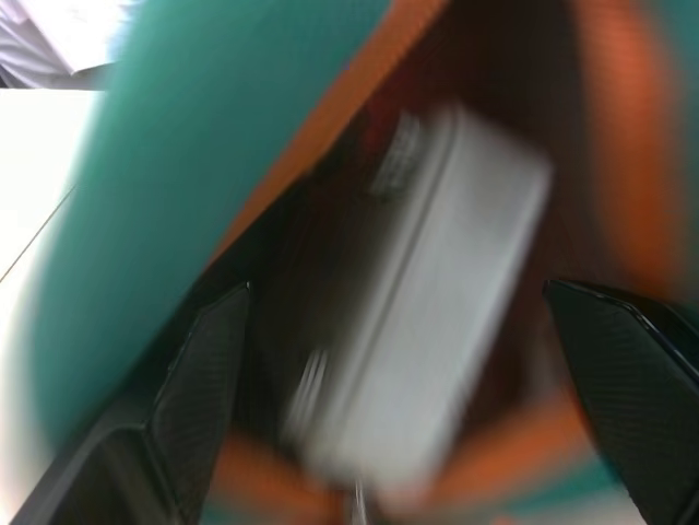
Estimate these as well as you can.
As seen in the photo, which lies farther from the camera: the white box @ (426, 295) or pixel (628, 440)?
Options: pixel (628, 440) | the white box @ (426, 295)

the white box @ (426, 295)

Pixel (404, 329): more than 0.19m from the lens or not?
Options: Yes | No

No

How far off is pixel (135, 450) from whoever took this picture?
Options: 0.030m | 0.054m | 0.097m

0.054m

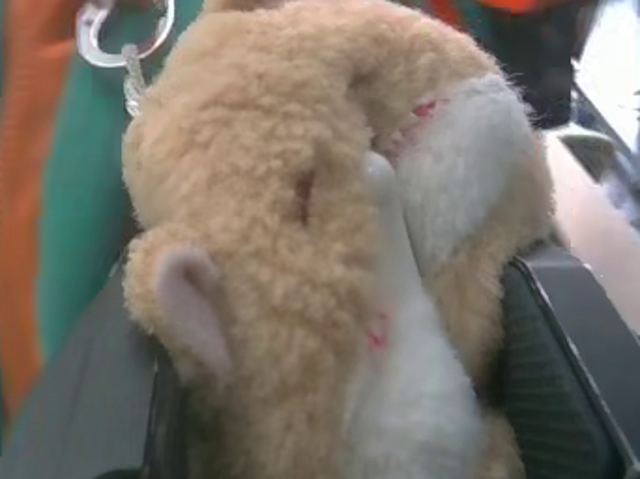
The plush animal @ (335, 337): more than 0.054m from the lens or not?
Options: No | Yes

Yes

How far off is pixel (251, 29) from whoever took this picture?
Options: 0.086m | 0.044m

0.086m

